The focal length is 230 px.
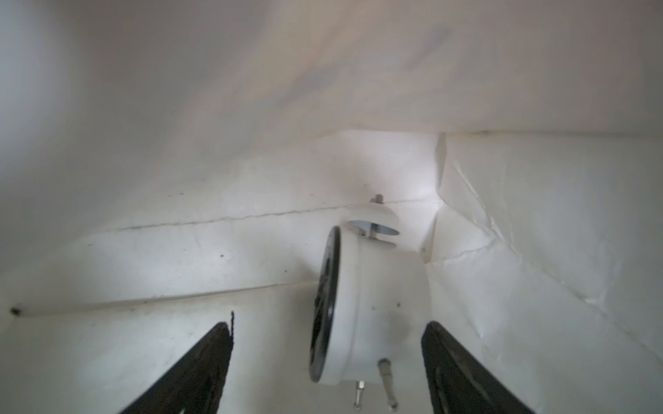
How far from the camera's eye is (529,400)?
143mm

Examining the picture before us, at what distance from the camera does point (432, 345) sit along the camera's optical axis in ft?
0.295

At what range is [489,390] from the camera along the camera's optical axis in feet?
0.204

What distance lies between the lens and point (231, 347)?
0.322 ft

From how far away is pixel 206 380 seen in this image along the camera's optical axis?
0.260 ft

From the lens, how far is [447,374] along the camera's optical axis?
79 mm

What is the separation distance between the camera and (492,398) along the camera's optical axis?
60mm

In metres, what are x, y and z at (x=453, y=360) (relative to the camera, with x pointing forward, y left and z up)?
(0.075, -0.041, -0.047)

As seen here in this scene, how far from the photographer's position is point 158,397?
0.061 meters

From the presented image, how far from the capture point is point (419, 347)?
0.366 ft
